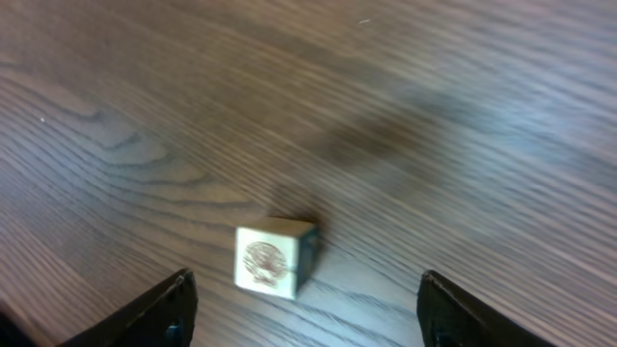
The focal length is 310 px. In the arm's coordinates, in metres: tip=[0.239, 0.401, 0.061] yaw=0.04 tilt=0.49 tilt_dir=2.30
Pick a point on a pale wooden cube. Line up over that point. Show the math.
Pale wooden cube: pixel (275, 240)
Going straight down, the gripper lands at: (349, 233)
Gap right in the picture ≈ -0.028 m
Gap up in the picture ≈ 0.001 m
Picture right, in the arm's axes = (cos(yaw), sin(yaw)) = (cos(0.04), sin(0.04)) = (0.999, 0.040)
Picture up, in the arm's axes = (-sin(yaw), cos(yaw)) = (-0.040, 0.999)
Move = gap right × picture right + gap up × picture up = -0.028 × (0.999, 0.040) + 0.001 × (-0.040, 0.999) = (-0.028, 0.000) m
Goal = tip + move = (0.239, 0.401) + (-0.028, 0.000) = (0.211, 0.401) m
Distance to move = √((-0.028)² + 0.000²) = 0.028 m
Lined up already (within 0.02 m)? 0.028 ≥ 0.02, so no
